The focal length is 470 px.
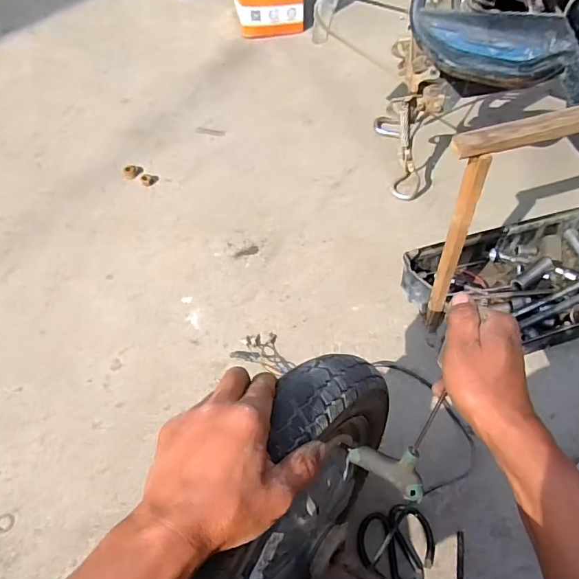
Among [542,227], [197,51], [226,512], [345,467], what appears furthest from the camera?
[197,51]

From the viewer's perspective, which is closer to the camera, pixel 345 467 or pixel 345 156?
pixel 345 467

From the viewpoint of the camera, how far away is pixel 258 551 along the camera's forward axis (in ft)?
1.199

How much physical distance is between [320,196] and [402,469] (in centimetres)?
64.5

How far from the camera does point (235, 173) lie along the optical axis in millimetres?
992

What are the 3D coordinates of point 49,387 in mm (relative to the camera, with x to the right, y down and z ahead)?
(-360, 153, 753)

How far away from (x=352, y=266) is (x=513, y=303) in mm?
286

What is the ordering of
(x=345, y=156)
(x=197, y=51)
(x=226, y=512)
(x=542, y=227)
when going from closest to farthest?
(x=226, y=512), (x=542, y=227), (x=345, y=156), (x=197, y=51)

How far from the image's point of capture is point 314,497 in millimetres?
407

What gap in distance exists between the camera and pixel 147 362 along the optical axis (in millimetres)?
774

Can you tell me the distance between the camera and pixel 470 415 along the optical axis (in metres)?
0.342

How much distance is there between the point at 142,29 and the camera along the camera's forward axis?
123.9cm

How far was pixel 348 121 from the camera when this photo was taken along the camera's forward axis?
1.059 meters

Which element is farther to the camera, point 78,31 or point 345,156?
point 78,31

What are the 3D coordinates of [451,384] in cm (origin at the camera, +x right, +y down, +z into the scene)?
(12.9, 7.6, 35.7)

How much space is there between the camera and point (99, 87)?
113.1cm

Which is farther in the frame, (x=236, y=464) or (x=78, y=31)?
(x=78, y=31)

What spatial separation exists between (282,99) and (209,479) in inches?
38.25

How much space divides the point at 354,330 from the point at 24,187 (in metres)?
0.681

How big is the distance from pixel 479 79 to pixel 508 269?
0.312 meters

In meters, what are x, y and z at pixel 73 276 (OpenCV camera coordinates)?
(-0.364, -0.015, 0.874)

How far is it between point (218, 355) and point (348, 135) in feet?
1.820

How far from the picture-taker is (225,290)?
84.0cm
